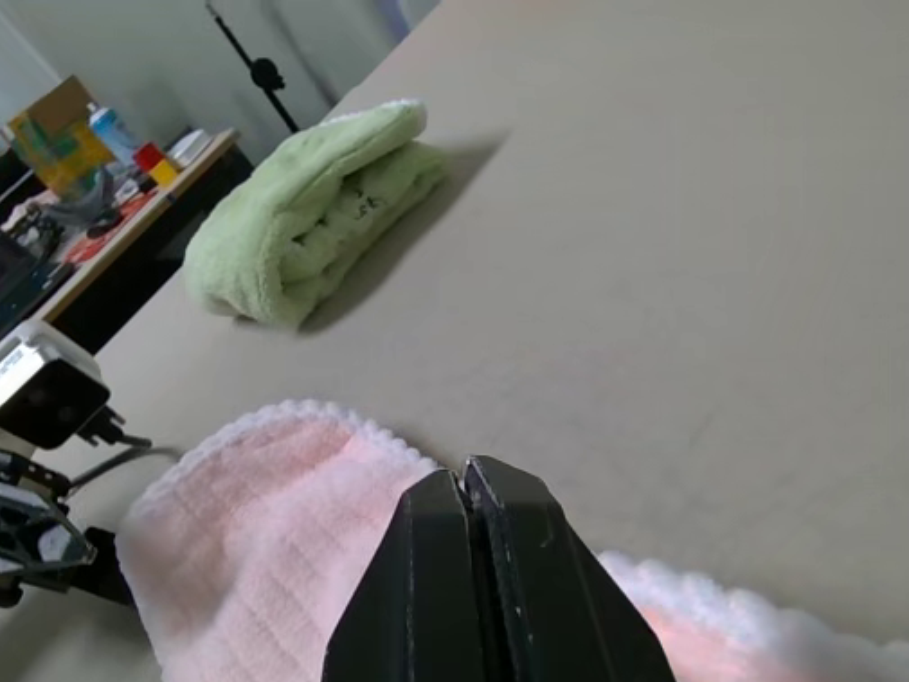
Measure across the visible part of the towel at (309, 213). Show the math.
Physical size: about 17.5 cm
Edges: (214, 310), (420, 103)
Size in pixels = sqrt((420 - 214)^2 + (310 - 103)^2) = 292 px
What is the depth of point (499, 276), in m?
0.32
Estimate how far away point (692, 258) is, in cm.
25.5
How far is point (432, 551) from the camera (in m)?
0.07
